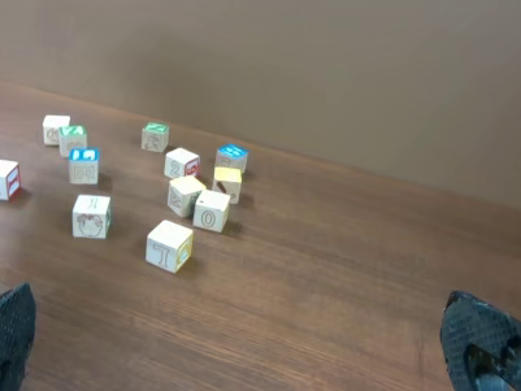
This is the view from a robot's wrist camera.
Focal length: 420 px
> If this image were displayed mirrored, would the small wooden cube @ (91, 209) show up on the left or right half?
right
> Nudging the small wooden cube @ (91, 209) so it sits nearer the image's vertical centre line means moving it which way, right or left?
right
